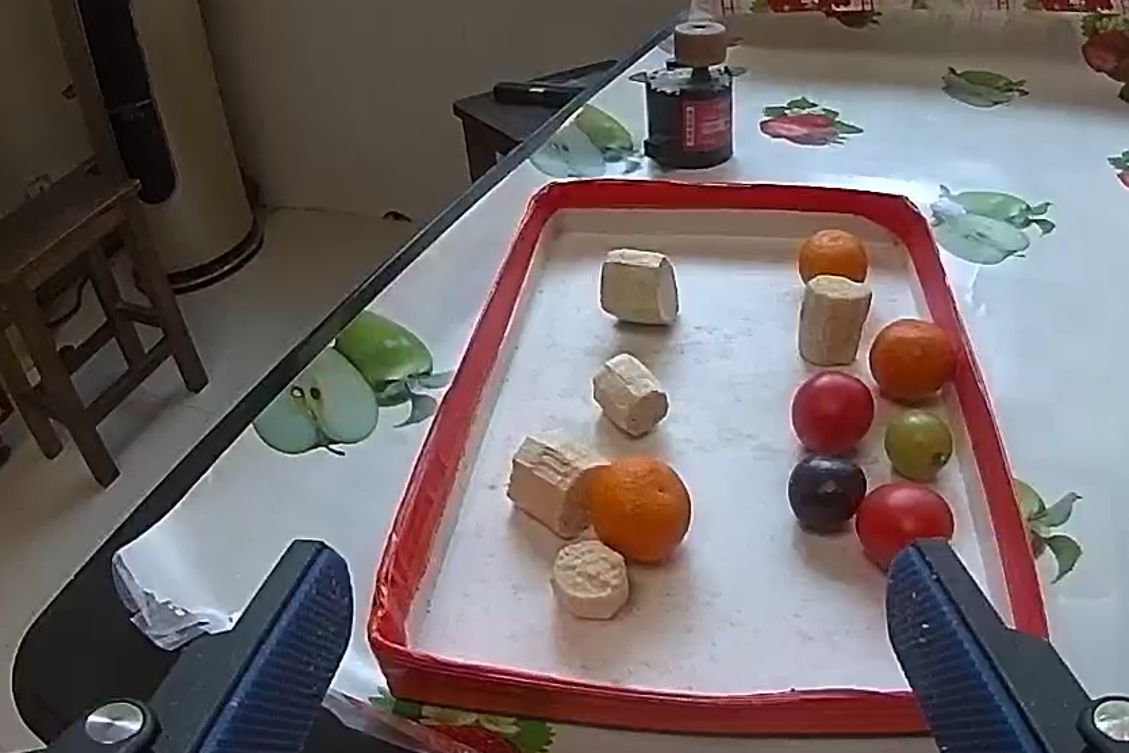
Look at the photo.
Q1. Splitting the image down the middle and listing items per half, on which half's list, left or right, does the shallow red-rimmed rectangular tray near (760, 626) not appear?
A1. Left.

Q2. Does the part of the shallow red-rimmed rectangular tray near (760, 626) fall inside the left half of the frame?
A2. No.

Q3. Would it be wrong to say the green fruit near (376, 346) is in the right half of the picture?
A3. Yes.

